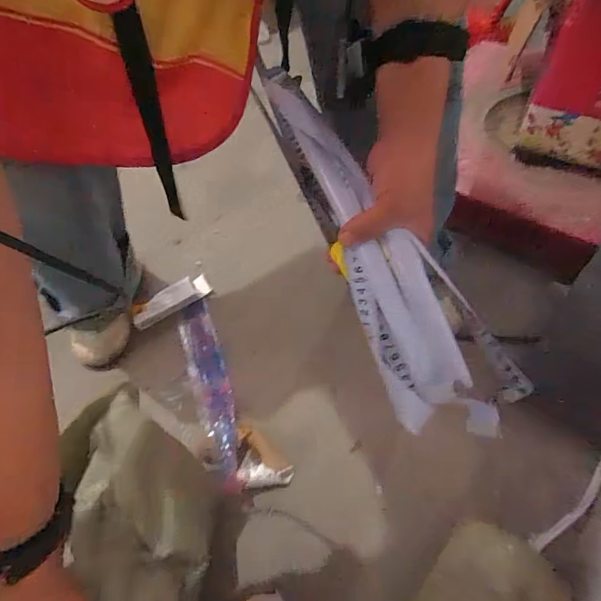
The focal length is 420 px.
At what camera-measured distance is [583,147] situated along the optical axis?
0.68 metres

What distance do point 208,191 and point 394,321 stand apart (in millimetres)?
641

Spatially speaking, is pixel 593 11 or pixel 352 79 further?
pixel 593 11

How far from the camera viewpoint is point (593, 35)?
1.989 feet

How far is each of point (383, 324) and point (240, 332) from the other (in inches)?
18.77

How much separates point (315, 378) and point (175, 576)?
0.33 meters

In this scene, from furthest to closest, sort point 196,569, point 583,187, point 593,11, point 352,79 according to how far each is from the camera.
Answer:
1. point 583,187
2. point 593,11
3. point 196,569
4. point 352,79

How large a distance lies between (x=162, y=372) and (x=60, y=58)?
0.47 m

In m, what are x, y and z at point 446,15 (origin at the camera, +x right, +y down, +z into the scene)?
(0.112, -0.218, 0.321)

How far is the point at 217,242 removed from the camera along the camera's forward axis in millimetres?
852

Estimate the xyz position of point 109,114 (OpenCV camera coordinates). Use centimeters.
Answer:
(-20.0, -19.5, 44.0)

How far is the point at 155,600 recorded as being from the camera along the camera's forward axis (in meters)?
0.44

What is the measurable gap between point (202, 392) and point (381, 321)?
17.06 inches

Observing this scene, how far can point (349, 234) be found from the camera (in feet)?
1.19

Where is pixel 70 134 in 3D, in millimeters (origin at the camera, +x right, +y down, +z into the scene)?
(-240, -173, 438)

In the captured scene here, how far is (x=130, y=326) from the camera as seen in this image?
0.74m

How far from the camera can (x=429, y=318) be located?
321 millimetres

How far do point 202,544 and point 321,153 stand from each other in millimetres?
453

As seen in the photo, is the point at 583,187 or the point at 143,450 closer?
the point at 143,450

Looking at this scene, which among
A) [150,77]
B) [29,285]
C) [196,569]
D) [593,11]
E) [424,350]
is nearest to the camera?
[29,285]

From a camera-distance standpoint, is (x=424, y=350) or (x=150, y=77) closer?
(x=424, y=350)

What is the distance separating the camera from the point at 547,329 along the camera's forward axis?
2.495ft

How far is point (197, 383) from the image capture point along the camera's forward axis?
0.69m
